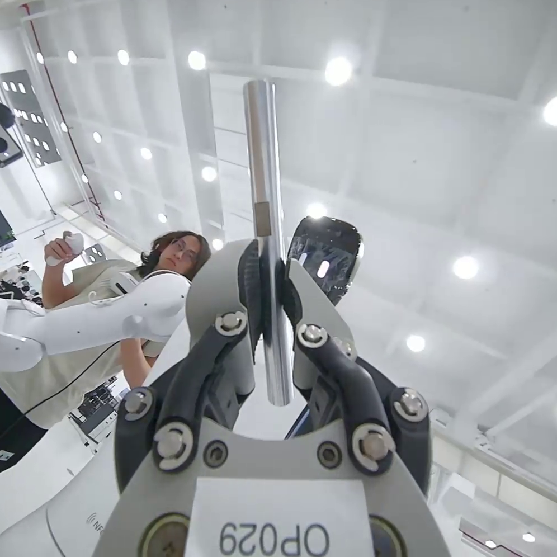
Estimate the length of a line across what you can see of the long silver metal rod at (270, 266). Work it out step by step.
Physical size: about 15.3 cm
Edges: (258, 81), (280, 405)
Size in the image = sqrt((280 - 258)^2 + (405 - 81)^2) = 325 px
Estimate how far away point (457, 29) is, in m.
2.280
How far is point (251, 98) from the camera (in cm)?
11.2
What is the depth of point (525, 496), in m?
3.384
